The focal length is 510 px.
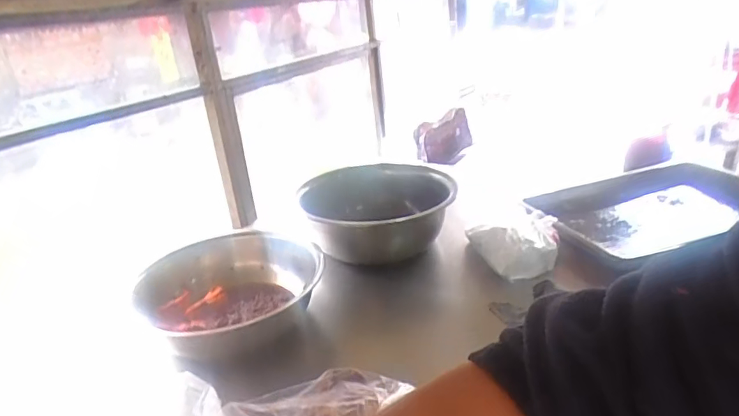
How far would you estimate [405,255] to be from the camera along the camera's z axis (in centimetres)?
128.1

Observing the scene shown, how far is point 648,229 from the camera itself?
1302 millimetres

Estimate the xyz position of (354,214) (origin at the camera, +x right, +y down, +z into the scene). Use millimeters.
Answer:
(-45, 20, 1524)

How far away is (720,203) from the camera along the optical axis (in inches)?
53.54

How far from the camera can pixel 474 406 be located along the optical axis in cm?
32.7

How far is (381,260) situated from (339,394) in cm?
63.8

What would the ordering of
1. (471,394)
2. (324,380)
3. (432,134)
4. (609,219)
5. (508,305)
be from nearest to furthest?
(471,394) < (324,380) < (508,305) < (609,219) < (432,134)

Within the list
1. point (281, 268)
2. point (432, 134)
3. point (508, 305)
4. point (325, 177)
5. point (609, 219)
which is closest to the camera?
point (508, 305)

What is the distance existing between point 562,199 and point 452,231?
0.305 meters

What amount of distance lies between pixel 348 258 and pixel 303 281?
0.146 metres

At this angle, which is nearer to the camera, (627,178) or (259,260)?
(259,260)

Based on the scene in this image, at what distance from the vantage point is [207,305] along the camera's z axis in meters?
1.022

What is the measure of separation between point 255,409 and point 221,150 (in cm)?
104.6

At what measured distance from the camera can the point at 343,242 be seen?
1.210m

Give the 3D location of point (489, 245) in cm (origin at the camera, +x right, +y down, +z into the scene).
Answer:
(25.7, 8.0, 108.5)

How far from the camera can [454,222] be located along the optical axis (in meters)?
1.365

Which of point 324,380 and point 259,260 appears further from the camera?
point 259,260

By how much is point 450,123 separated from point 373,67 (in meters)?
0.601

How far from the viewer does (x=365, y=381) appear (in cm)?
70.3

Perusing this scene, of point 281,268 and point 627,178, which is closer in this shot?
point 281,268

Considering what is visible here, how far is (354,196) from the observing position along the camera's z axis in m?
1.498

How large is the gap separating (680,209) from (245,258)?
3.730 ft

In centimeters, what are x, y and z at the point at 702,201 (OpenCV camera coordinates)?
(89.0, -1.6, 135.5)
